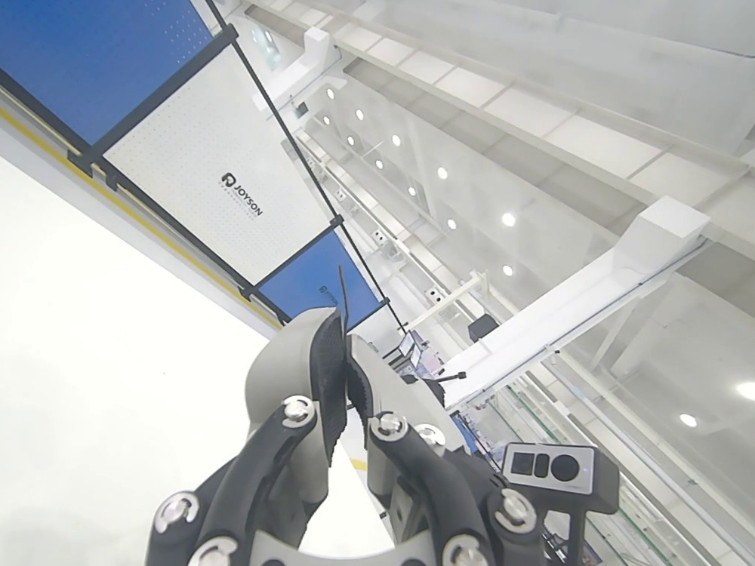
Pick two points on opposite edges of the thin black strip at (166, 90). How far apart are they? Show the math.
Actual size ≈ 103.2 cm
Endpoints: (84, 163), (235, 29)
Size in the image = √((235 − 84)² + (163 − 29)²) = 202 px
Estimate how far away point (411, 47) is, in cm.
449.4
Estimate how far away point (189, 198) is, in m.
2.145
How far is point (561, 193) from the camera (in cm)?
375.9
